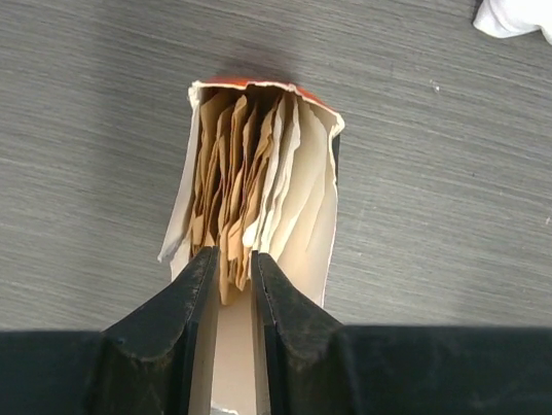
Tell me: the spot at (382, 278) or the spot at (354, 3), which is nearer the camera?
=> spot at (354, 3)
What is the distance between the camera and the spot at (112, 111) in metres? No need to be exact. Leave out the unit.
=> 0.27
Say the depth of the spot at (135, 156). In metres, please. No need to be exact. Leave out the unit.
=> 0.28
